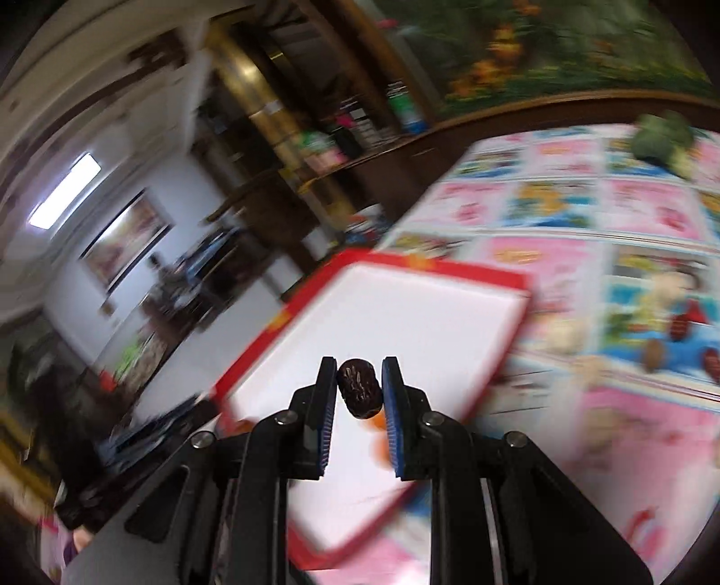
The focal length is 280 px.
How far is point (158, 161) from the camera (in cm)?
355.5
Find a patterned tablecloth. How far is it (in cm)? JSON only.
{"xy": [585, 212], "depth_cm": 21.8}
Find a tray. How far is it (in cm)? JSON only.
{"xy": [405, 315], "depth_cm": 26.0}
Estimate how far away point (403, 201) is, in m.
1.566
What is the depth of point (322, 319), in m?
0.326
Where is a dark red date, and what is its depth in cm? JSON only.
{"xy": [359, 393], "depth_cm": 11.2}
